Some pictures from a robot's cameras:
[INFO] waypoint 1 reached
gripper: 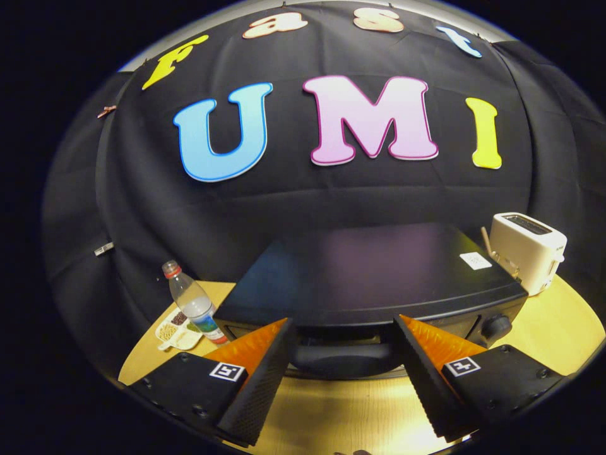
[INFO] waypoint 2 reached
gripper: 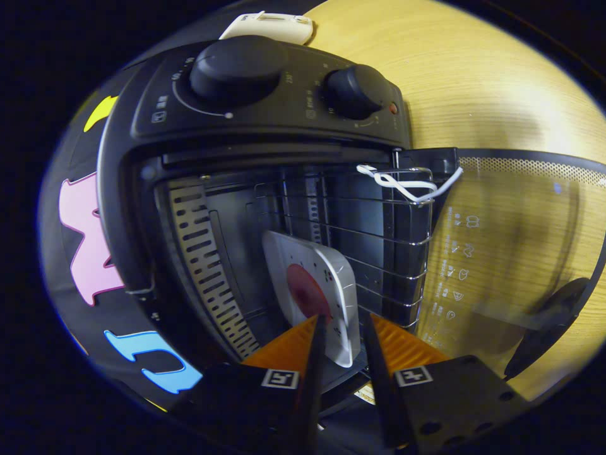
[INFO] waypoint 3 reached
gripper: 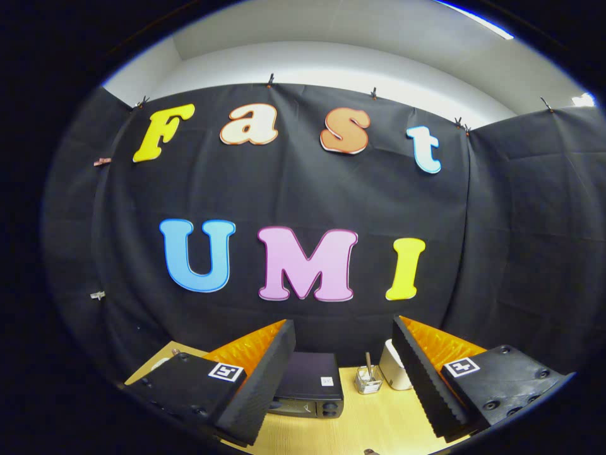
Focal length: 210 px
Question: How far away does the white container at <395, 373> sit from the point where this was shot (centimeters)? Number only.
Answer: 43.3

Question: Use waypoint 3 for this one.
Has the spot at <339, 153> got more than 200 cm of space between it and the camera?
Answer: No

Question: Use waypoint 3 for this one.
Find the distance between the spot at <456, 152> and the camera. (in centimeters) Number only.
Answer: 83.9

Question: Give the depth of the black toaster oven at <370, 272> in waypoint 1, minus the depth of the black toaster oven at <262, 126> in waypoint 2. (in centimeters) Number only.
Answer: 12.4

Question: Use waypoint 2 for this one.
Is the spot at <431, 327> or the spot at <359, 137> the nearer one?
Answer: spot at <359, 137>

